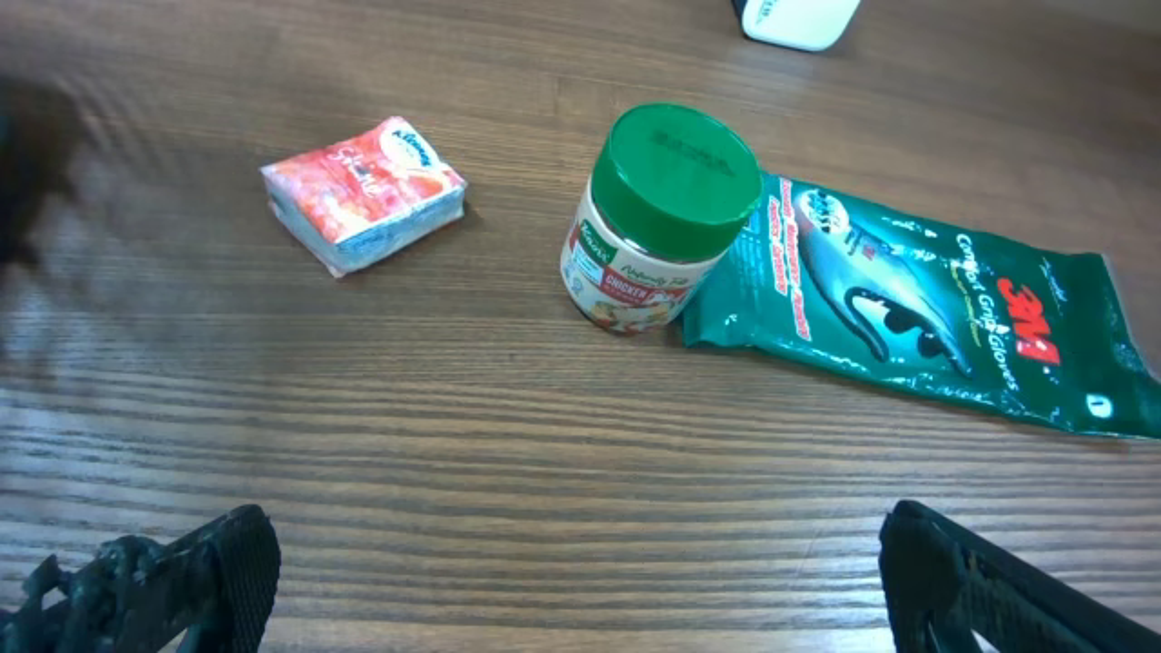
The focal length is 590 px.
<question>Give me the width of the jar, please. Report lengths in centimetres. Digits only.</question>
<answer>6.0</answer>
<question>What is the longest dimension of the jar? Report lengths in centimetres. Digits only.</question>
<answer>10.1</answer>
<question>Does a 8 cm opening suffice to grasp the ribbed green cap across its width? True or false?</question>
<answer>true</answer>
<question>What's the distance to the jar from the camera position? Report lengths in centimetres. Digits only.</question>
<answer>21.6</answer>
